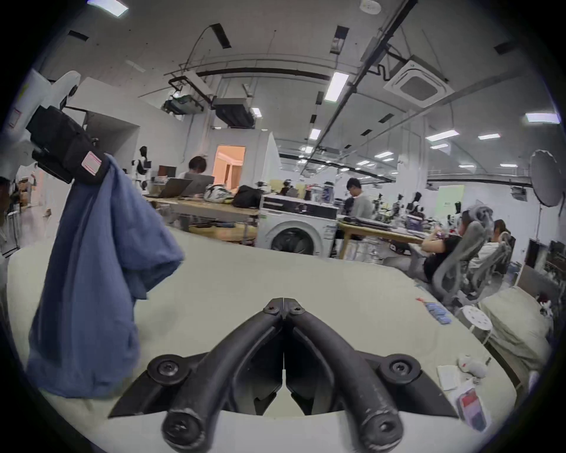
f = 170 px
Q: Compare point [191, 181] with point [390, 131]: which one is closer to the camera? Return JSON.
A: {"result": "point [191, 181]"}
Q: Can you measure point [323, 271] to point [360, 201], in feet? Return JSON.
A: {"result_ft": 5.0}
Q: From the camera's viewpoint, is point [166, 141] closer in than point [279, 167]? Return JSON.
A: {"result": true}
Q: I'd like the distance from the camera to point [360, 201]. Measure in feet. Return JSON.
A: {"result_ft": 6.4}
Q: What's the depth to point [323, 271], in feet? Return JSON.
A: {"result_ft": 2.5}
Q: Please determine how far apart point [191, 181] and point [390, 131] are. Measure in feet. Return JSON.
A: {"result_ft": 26.4}
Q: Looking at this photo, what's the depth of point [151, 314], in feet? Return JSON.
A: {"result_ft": 1.0}
